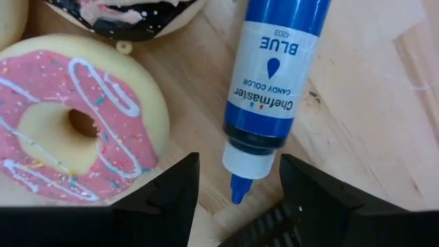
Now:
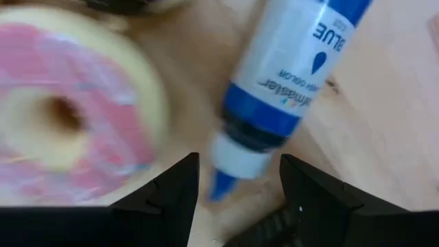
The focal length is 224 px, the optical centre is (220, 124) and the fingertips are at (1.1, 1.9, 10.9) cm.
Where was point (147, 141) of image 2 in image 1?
[151, 147]
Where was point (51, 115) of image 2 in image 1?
[64, 126]
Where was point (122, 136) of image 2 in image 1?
[128, 143]
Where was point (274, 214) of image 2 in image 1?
[267, 213]
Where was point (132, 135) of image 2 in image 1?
[137, 142]
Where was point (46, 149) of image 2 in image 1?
[62, 156]
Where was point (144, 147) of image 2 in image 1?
[148, 152]
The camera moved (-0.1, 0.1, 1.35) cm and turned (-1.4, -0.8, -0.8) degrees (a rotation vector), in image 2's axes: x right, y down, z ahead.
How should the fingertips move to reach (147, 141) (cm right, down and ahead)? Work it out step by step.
Match in image 1: (151, 147)
Lens distortion: small
Without the rotation = (151, 147) rotated by (1.4, 0.8, 0.8) degrees = (154, 140)
Disparity in x = 154 − 147 = 7 px, too small to triangulate
Estimated depth ≈ 9.3 cm
Right of the camera = (x − centre x) × depth ÷ focal length = (147 − 220) × 9.3 ÷ 224 = -3.0 cm
Down from the camera = (y − centre y) × depth ÷ focal length = (141 − 124) × 9.3 ÷ 224 = 0.7 cm
From the fingertips = (right, down, depth) − fingertips = (-3.0, 0.7, 9.3) − (1.1, 1.9, 10.9) = (-4.1, -1.2, -1.6) cm
Between the fingers? maybe
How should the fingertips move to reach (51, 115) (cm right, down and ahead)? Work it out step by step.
Match in image 1: (64, 126)
Lens distortion: small
Without the rotation = (64, 126) rotated by (1.4, 0.8, 0.8) degrees = (69, 118)
Disparity in x = 69 − 51 = 18 px
Pixels from centre = 69 − 220 = -151 px
Depth = (focal length × move right − pixels from centre × move ahead) ÷ disparity = (224 × (-0.1) − (-151) × 1.35) ÷ 18 = (-22.4 − (-203.85)) ÷ 18 = 181.45 ÷ 18 = 10.1 cm
Right of the camera = (x − centre x) × depth ÷ focal length = (51 − 220) × 10.1 ÷ 224 = -7.6 cm
Down from the camera = (y − centre y) × depth ÷ focal length = (115 − 124) × 10.1 ÷ 224 = -0.4 cm
From the fingertips = (right, down, depth) − fingertips = (-7.6, -0.4, 10.1) − (1.1, 1.9, 10.9) = (-8.7, -2.3, -0.8) cm
Between the fingers? no
